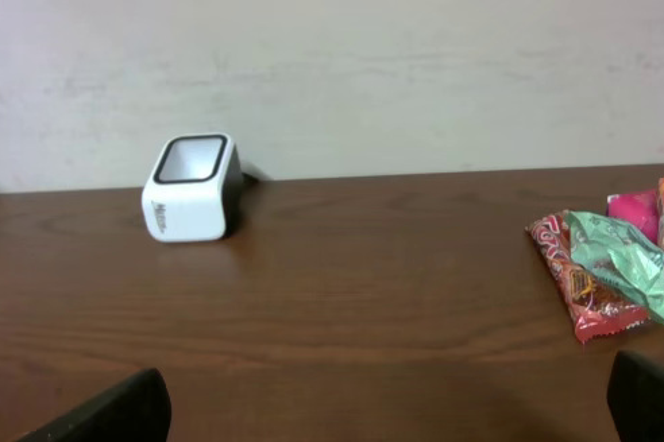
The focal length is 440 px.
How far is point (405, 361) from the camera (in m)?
0.320
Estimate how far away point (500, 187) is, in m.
0.563
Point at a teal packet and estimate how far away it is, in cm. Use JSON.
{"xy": [614, 251], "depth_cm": 34.7}
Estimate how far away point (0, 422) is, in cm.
29.4
